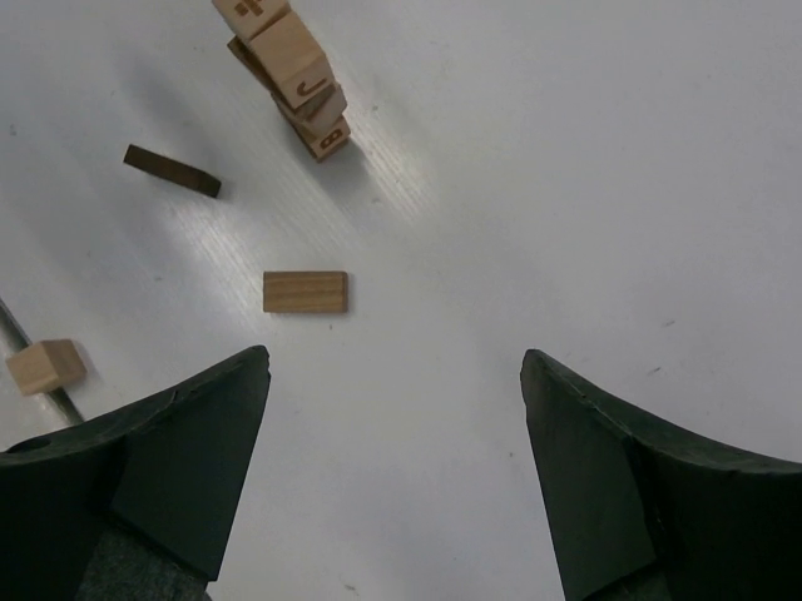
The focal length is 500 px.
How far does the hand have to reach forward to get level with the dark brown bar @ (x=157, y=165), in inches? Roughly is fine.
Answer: 8 inches
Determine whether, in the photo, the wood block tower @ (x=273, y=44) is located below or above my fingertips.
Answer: Above
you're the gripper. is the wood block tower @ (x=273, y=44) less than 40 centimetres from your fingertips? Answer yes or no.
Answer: Yes
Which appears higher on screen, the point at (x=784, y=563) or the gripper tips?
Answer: The gripper tips
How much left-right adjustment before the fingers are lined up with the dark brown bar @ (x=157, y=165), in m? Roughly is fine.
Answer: 0.18 metres to the left
